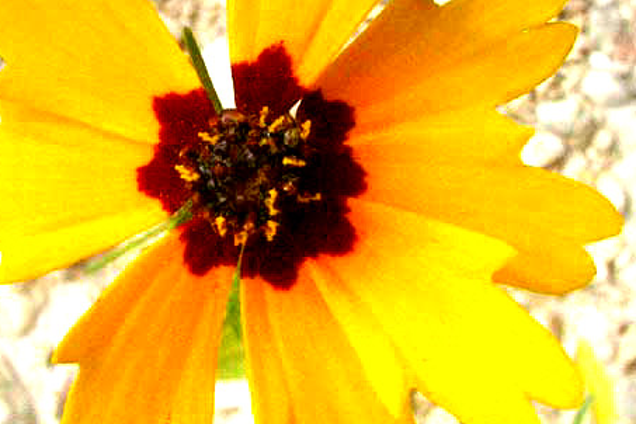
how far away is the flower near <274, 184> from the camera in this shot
~3.4 inches
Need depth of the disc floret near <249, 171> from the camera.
~3.4 inches
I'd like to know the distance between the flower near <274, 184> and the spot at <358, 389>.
~0.5 inches
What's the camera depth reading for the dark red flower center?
~3.4 inches
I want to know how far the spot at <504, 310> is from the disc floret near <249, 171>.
~0.6 inches
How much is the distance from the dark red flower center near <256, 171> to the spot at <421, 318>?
~0.4 inches
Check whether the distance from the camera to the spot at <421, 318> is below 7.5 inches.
Yep
